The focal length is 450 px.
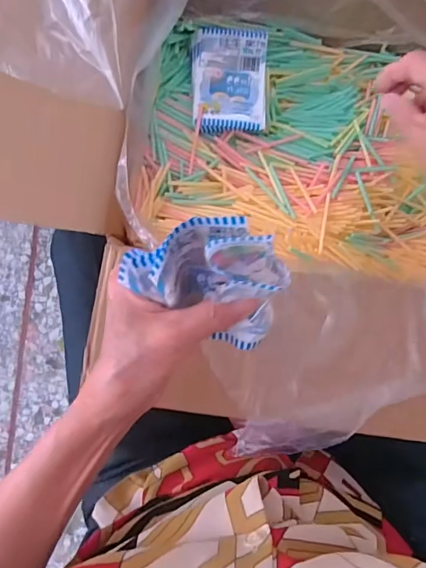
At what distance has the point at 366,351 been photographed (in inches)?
14.21

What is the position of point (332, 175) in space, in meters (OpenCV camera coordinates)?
(0.121, -0.110, 0.455)

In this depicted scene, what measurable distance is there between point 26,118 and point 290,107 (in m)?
0.27

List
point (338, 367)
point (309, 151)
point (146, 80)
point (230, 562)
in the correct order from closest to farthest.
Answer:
point (230, 562) < point (338, 367) < point (146, 80) < point (309, 151)

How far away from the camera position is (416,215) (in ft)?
1.59

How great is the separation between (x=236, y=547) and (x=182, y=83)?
1.352 feet

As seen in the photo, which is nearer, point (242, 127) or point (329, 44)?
point (242, 127)

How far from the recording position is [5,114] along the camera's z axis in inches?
14.51

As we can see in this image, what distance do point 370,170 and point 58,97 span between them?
0.993 feet

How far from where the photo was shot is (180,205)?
435 millimetres

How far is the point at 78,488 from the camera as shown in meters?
0.30

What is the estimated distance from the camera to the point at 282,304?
36.7 cm

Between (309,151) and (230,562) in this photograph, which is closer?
(230,562)

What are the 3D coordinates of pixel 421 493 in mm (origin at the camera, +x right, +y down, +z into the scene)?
(250, 251, 528)

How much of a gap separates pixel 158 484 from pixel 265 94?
1.290 ft

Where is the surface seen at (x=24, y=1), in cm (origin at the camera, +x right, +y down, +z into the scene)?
(-15.7, -23.6, 38.5)

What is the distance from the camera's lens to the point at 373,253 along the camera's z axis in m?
0.46

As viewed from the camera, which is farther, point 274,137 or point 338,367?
point 274,137

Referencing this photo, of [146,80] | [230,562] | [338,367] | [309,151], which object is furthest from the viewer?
[309,151]

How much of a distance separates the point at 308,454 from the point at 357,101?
14.92 inches

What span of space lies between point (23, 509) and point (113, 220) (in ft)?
0.73

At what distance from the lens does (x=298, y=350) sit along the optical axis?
14.34 inches

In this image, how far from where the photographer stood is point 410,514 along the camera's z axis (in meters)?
0.53
